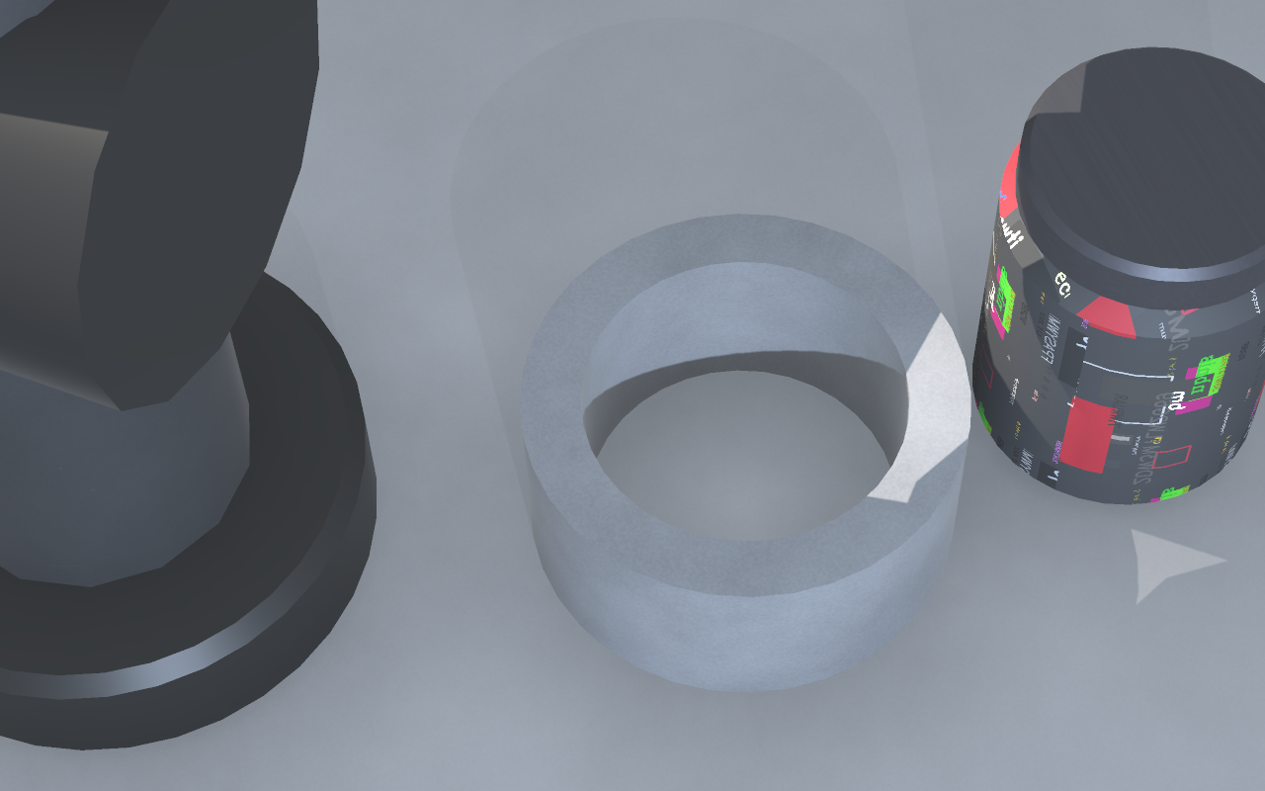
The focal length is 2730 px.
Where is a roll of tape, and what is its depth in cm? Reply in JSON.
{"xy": [753, 322], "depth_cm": 67.3}
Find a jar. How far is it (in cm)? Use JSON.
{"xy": [1129, 278], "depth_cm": 58.9}
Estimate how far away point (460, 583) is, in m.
0.66
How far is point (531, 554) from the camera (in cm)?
66.5
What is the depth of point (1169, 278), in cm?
58.7
